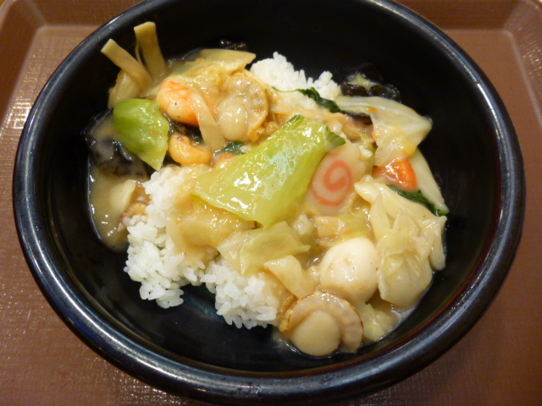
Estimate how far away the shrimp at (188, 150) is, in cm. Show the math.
Edges: (169, 140), (210, 163)
Physical size ≈ 2.4 cm
Size in pixels = √((210 − 169)² + (163 − 140)²) = 47 px
Focal length ≈ 390 px
Depth = focal length × physical size ÷ size in pixels = 390 × 2.4 ÷ 47 = 19.9 cm
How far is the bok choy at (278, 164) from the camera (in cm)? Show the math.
Edges: (221, 209), (338, 135)
Physical size ≈ 6.4 cm
Size in pixels = √((338 − 221)² + (209 − 135)²) = 138 px
Depth = focal length × physical size ÷ size in pixels = 390 × 6.4 ÷ 138 = 18.1 cm
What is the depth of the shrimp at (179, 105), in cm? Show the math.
Edges: (165, 79), (197, 126)
Physical size ≈ 3.0 cm
Size in pixels = √((197 − 165)² + (126 − 79)²) = 57 px
Depth = focal length × physical size ÷ size in pixels = 390 × 3.0 ÷ 57 = 20.5 cm
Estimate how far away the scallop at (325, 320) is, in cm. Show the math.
Edges: (279, 325), (362, 325)
Physical size ≈ 3.4 cm
Size in pixels = 362 − 279 = 83 px
Depth = focal length × physical size ÷ size in pixels = 390 × 3.4 ÷ 83 = 16.0 cm
